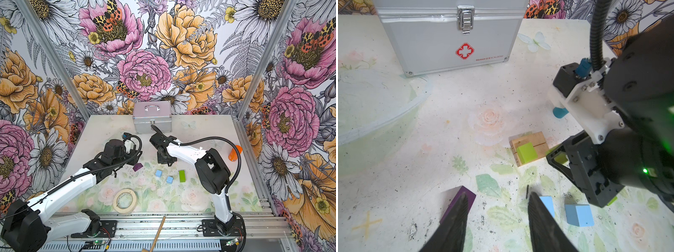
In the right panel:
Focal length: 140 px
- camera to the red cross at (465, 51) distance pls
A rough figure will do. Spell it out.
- thirty centimetres
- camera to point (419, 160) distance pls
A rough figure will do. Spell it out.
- twenty-four centimetres
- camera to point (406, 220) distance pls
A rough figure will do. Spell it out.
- twenty centimetres
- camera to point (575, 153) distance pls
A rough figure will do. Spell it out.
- sixteen centimetres
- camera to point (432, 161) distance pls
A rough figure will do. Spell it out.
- twenty-four centimetres
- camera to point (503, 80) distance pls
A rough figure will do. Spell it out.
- thirty-six centimetres
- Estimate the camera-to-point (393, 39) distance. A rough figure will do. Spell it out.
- twenty-one centimetres
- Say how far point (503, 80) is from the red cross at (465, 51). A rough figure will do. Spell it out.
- eleven centimetres
